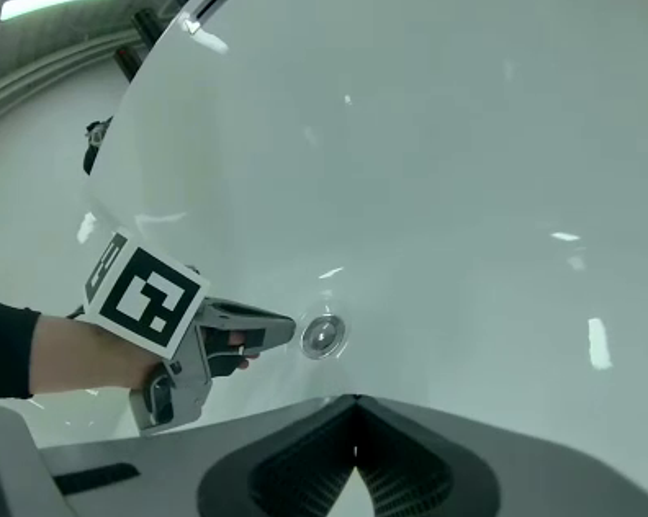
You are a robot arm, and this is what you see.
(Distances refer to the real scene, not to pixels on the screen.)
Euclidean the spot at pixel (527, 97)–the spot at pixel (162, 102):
501 millimeters.
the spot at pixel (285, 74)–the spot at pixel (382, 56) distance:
114 millimeters.
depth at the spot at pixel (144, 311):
144 millimeters.
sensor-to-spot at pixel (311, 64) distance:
242 millimeters.
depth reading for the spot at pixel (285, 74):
259 millimeters.
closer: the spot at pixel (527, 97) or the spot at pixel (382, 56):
The spot at pixel (527, 97).
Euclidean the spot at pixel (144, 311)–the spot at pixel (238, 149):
281 millimeters.
